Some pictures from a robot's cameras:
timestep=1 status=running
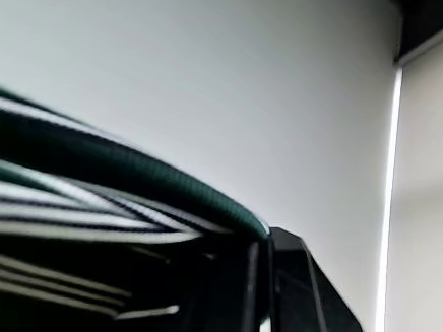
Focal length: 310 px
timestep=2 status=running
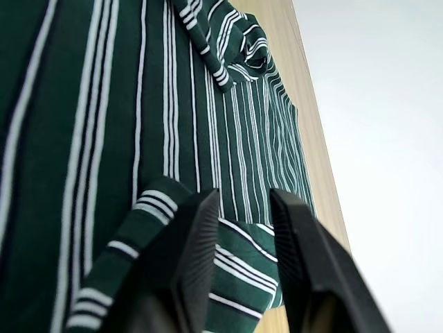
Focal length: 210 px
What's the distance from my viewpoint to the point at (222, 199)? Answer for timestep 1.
Around 8.2cm
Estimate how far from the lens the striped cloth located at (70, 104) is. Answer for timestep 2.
Around 10.1cm
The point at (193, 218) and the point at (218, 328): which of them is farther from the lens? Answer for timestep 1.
The point at (193, 218)
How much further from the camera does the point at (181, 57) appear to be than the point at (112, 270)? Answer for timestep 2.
Around 7.9cm
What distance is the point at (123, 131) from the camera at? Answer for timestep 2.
Around 11.7cm
